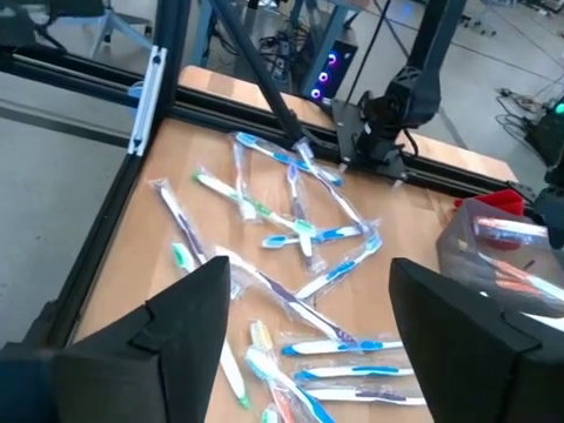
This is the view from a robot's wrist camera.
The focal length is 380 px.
Question: How much distance separates the camera from the point at 126,290? Answer in a sentence.
Answer: I'd estimate 0.382 metres.

Question: At what distance from the camera does the point at 47,283 appear? Tell me briefly.
Answer: 1.182 metres from the camera.

Question: how far away is the point at 242,195 from the camera in this shot
Answer in a sentence.
Answer: The depth is 0.509 metres.

Question: Is the point at 108,39 more distant from the camera than 0.9 metres? True or false?
Answer: true

Question: From where the camera sits, does the point at 229,133 lie nearer than the point at 508,114? True or false?
Answer: true

Question: What distance is there between the point at 108,39 and the point at 508,114? Tell me briefly.
Answer: Looks like 3.341 metres.

Question: Guess how far the point at 103,134 is from the lens. Answer in a sentence.
Answer: The point at 103,134 sits about 1.713 metres away.

